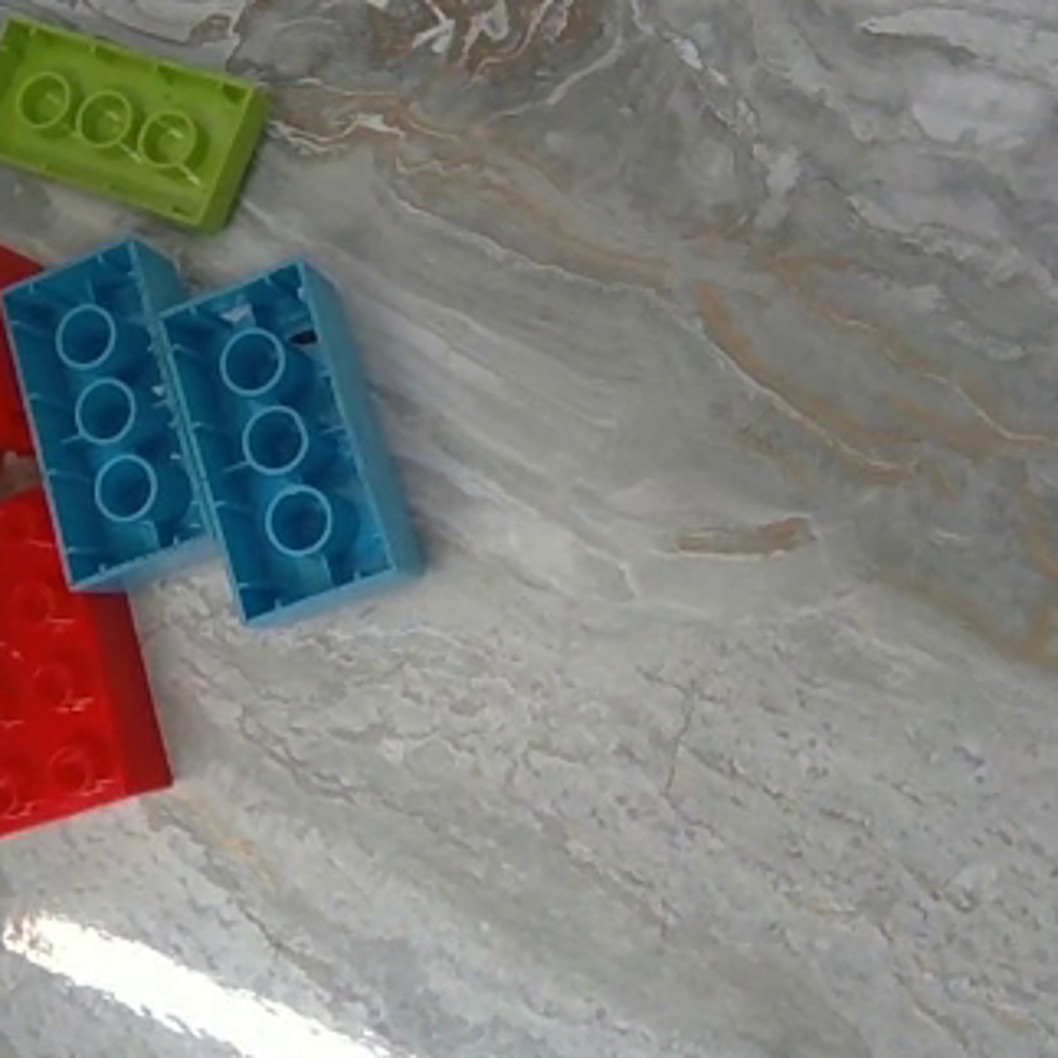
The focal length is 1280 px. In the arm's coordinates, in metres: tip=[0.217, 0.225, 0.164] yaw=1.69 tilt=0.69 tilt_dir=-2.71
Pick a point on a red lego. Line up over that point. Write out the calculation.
Red lego: pixel (50, 686)
Spot straight below the gripper: (683, 781)
Offset right in the picture ~ -0.118 m
Offset up in the picture ~ 0.019 m
Picture right, in the arm's axes = (cos(yaw), sin(yaw)) = (cos(1.69), sin(1.69)) = (-0.119, 0.993)
Picture up, in the arm's axes = (-sin(yaw), cos(yaw)) = (-0.993, -0.119)
Move = offset right * picture right + offset up * picture up = -0.118 * (-0.119, 0.993) + 0.019 * (-0.993, -0.119) = (-0.005, -0.119) m
New position = tip + move = (0.217, 0.225) + (-0.005, -0.119) = (0.212, 0.106) m
Distance to move = sqrt((-0.005)**2 + (-0.119)**2) = 0.119 m
Lined up before moving (within 0.02 m)? 0.119 >= 0.02, so no
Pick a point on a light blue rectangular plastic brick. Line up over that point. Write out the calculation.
Light blue rectangular plastic brick: pixel (289, 456)
Spot straight below the gripper: (683, 781)
Offset right in the picture ~ -0.070 m
Offset up in the picture ~ 0.062 m
Picture right, in the arm's axes = (cos(yaw), sin(yaw)) = (cos(1.69), sin(1.69)) = (-0.119, 0.993)
Picture up, in the arm's axes = (-sin(yaw), cos(yaw)) = (-0.993, -0.119)
Move = offset right * picture right + offset up * picture up = -0.070 * (-0.119, 0.993) + 0.062 * (-0.993, -0.119) = (-0.053, -0.077) m
New position = tip + move = (0.217, 0.225) + (-0.053, -0.077) = (0.164, 0.148) m
Distance to move = sqrt((-0.053)**2 + (-0.077)**2) = 0.093 m
Lined up before moving (within 0.02 m)? 0.093 >= 0.02, so no
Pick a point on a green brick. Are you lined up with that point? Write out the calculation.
Green brick: pixel (152, 132)
Spot straight below the gripper: (683, 781)
Offset right in the picture ~ -0.102 m
Offset up in the picture ~ 0.134 m
Picture right, in the arm's axes = (cos(yaw), sin(yaw)) = (cos(1.69), sin(1.69)) = (-0.119, 0.993)
Picture up, in the arm's axes = (-sin(yaw), cos(yaw)) = (-0.993, -0.119)
Move = offset right * picture right + offset up * picture up = -0.102 * (-0.119, 0.993) + 0.134 * (-0.993, -0.119) = (-0.121, -0.117) m
New position = tip + move = (0.217, 0.225) + (-0.121, -0.117) = (0.096, 0.108) m
Distance to move = sqrt((-0.121)**2 + (-0.117)**2) = 0.168 m
Lined up (within 0.02 m)? 0.168 >= 0.02, so no
